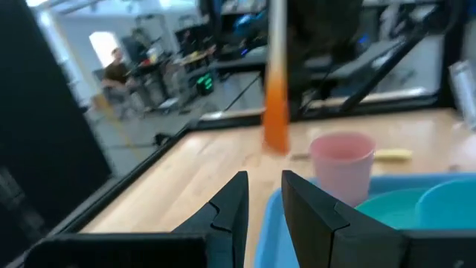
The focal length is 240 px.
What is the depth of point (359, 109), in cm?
62.6
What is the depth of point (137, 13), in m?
4.165
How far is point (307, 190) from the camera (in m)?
0.083
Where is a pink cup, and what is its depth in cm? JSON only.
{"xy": [343, 150], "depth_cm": 33.6}
